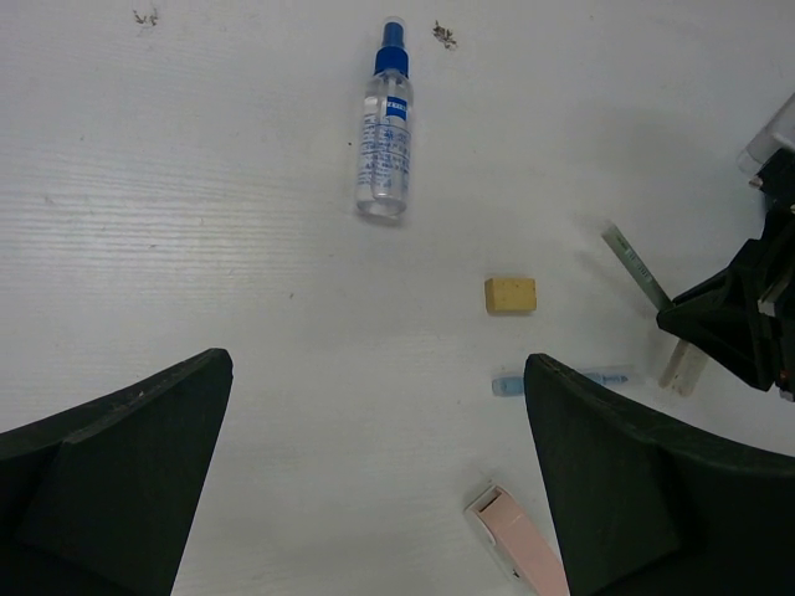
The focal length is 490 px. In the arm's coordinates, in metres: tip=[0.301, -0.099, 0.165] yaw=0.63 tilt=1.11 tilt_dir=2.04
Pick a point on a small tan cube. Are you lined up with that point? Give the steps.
Small tan cube: pixel (509, 294)
Spot straight below the gripper: (305, 381)
Offset right in the image ≈ 0.131 m
Offset up in the image ≈ 0.059 m
Image right, in the arm's axes = (cos(yaw), sin(yaw)) = (cos(0.63), sin(0.63)) = (0.808, 0.589)
Image up, in the arm's axes = (-sin(yaw), cos(yaw)) = (-0.589, 0.808)
Move = offset right × image right + offset up × image up = 0.131 × (0.808, 0.589) + 0.059 × (-0.589, 0.808) = (0.071, 0.125) m
Goal = tip + move = (0.301, -0.099) + (0.071, 0.125) = (0.372, 0.026) m
Length of the move = √(0.071² + 0.125²) = 0.144 m
Lined up (within 0.02 m)? 0.144 ≥ 0.02, so no
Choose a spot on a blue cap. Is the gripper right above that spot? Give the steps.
Blue cap: pixel (393, 56)
Spot straight below the gripper: (305, 381)
Offset right in the image ≈ 0.043 m
Offset up in the image ≈ 0.209 m
Image right, in the arm's axes = (cos(yaw), sin(yaw)) = (cos(0.63), sin(0.63)) = (0.808, 0.589)
Image up, in the arm's axes = (-sin(yaw), cos(yaw)) = (-0.589, 0.808)
Move = offset right × image right + offset up × image up = 0.043 × (0.808, 0.589) + 0.209 × (-0.589, 0.808) = (-0.088, 0.194) m
Goal = tip + move = (0.301, -0.099) + (-0.088, 0.194) = (0.213, 0.095) m
Length of the move = √((-0.088)² + 0.194²) = 0.213 m
Lined up (within 0.02 m)? 0.213 ≥ 0.02, so no
